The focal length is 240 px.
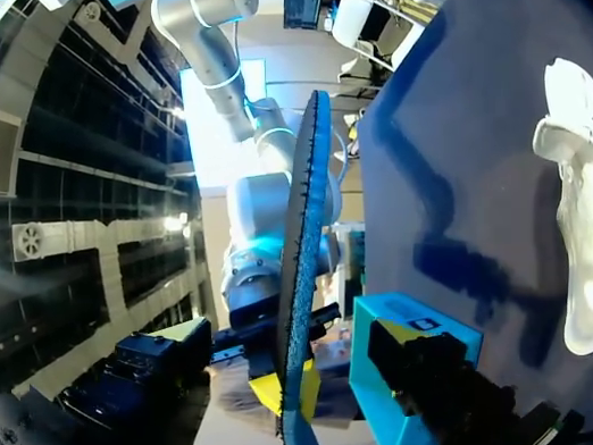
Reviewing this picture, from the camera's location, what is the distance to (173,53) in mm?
4028

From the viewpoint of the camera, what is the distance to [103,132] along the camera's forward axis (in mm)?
3013

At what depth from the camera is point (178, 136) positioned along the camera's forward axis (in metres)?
5.305

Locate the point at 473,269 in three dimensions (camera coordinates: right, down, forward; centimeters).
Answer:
(32.1, 8.1, 34.3)

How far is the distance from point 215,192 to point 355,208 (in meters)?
1.397

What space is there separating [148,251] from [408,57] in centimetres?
522.3

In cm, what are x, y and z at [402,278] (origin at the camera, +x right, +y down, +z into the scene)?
(30.6, 15.9, 63.0)

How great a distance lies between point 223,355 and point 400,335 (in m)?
0.175

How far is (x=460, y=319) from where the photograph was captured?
36.1cm

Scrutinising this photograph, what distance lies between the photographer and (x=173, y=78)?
4.467 m

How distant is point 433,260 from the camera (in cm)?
48.0

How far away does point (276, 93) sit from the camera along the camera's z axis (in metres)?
2.024

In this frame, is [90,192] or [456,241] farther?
[90,192]

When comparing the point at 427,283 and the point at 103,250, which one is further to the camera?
the point at 103,250

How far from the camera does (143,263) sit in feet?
13.578

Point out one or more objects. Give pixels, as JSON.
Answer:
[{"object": "insole", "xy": [299, 294]}]

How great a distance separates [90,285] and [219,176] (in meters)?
3.148

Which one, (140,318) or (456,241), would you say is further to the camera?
(140,318)
